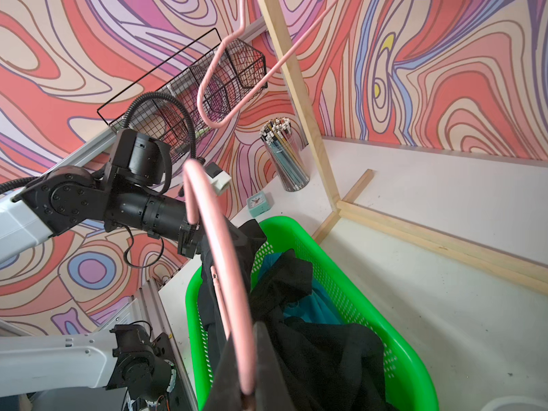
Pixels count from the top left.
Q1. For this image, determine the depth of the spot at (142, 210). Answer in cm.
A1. 30.1

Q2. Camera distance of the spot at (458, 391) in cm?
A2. 31.0

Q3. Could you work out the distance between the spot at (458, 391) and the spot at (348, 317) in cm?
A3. 13.8

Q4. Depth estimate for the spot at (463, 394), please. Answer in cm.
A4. 30.8

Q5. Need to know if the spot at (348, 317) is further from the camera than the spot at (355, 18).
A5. Nope.

